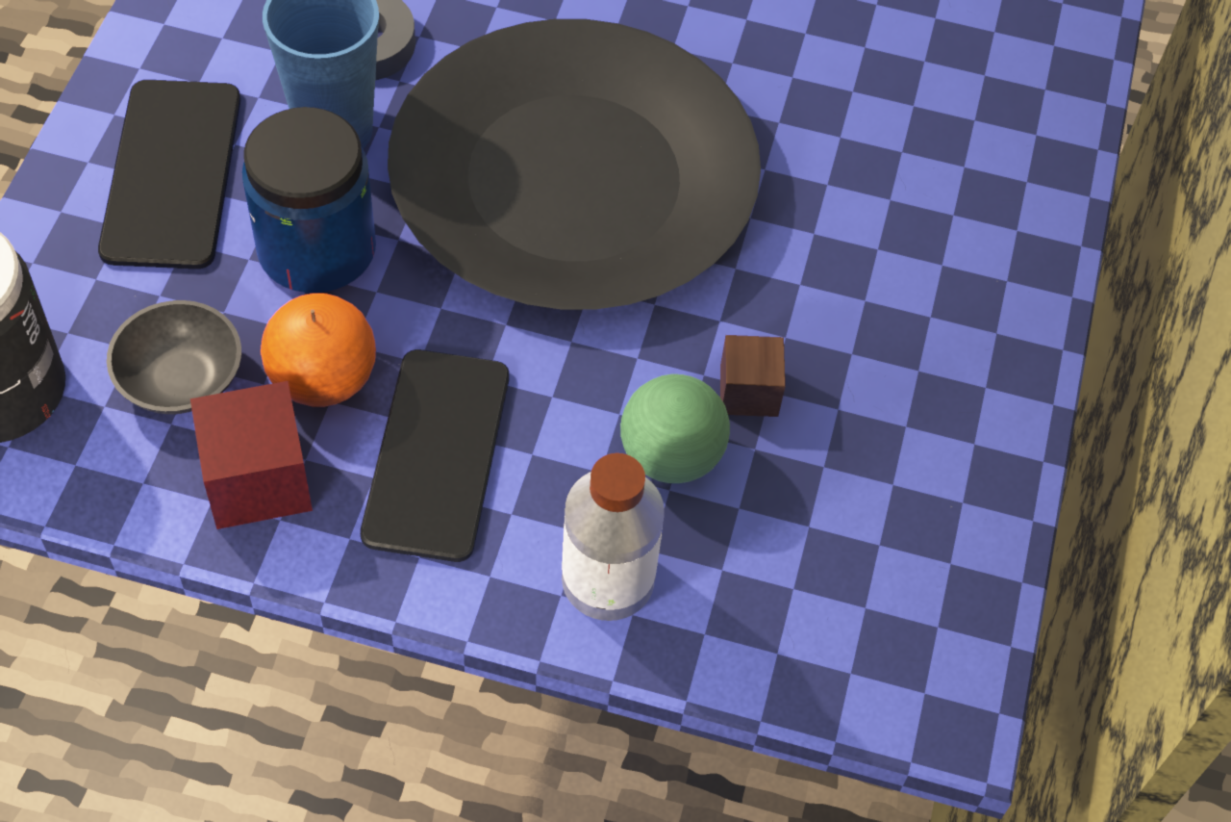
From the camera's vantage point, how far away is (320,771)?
1.874 meters

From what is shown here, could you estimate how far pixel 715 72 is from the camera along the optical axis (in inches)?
52.96

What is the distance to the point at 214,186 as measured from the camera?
4.133 ft

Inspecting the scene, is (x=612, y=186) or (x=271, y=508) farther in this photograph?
(x=612, y=186)

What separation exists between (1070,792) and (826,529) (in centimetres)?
22.9

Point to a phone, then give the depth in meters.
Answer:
[170,174], 1.263 meters

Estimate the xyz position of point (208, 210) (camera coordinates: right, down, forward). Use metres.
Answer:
(-0.271, -0.133, 1.249)

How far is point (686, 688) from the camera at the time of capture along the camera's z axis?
1093 mm

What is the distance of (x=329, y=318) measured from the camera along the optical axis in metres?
1.141

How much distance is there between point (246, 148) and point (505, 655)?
13.76 inches

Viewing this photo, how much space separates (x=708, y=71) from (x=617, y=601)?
41.6 centimetres

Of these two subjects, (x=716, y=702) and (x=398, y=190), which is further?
(x=398, y=190)

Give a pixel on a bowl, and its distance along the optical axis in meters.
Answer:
[173, 355], 1.192 meters

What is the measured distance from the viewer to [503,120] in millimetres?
1307

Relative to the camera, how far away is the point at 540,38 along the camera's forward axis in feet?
4.355

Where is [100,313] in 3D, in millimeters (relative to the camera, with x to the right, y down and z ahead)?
(-332, -63, 1212)

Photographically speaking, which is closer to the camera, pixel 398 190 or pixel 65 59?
pixel 398 190

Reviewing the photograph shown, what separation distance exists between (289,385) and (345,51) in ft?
0.717

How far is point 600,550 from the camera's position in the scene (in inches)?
40.98
